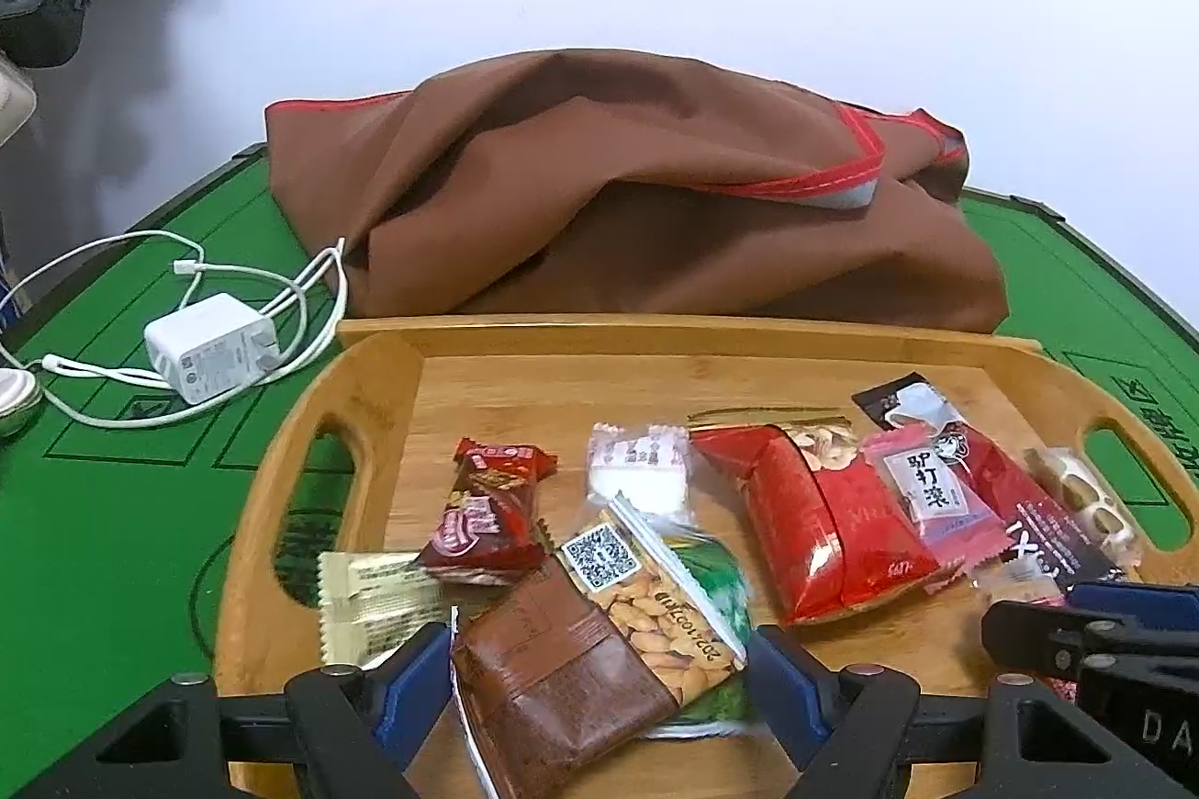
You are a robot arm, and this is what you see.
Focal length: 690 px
Which is more compact in actual size, the brown cloth bag at x=572, y=179 or the brown foil-wrapped snack at x=552, y=680? Return JSON.
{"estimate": "brown foil-wrapped snack"}

The brown cloth bag at x=572, y=179 is staying where it is; to get the brown foil-wrapped snack at x=552, y=680 there, must it go farther from the camera or closer to it? Return JSON.
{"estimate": "farther"}

Can you tell whether the brown foil-wrapped snack at x=552, y=680 is farther from the camera or closer to it than the wooden tray at x=409, y=387? Return JSON.
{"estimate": "closer"}

